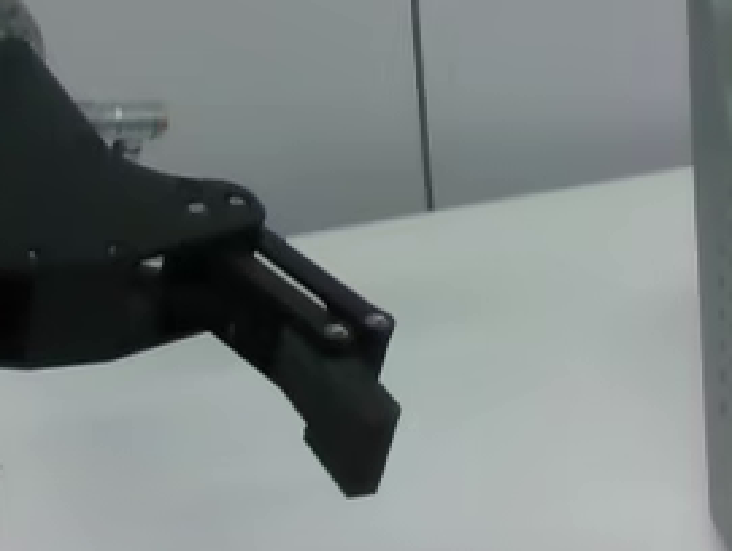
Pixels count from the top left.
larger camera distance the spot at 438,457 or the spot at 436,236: The spot at 436,236
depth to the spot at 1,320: 14 inches
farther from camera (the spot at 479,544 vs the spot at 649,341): The spot at 649,341
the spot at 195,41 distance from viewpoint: 32 inches
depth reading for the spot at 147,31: 32 inches
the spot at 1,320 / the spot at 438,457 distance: 10 inches
